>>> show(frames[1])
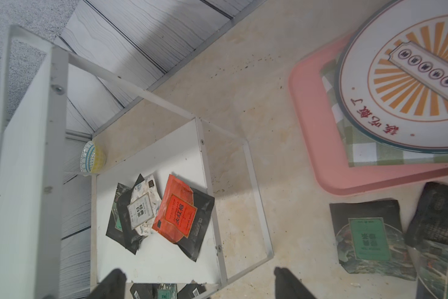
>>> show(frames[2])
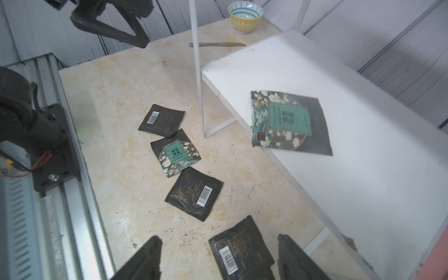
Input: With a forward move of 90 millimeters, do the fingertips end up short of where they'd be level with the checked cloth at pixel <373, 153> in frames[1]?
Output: yes
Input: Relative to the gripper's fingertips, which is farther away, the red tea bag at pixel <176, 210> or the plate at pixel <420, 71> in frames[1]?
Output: plate
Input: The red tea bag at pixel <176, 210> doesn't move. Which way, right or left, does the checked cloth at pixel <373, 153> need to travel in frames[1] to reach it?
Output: left
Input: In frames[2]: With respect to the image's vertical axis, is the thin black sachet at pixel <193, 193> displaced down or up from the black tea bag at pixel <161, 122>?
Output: down
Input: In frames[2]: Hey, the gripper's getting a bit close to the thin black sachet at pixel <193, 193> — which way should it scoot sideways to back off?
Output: right
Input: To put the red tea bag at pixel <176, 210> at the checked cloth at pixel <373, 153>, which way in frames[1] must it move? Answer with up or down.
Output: up
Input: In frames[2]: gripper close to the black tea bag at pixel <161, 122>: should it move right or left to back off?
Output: right
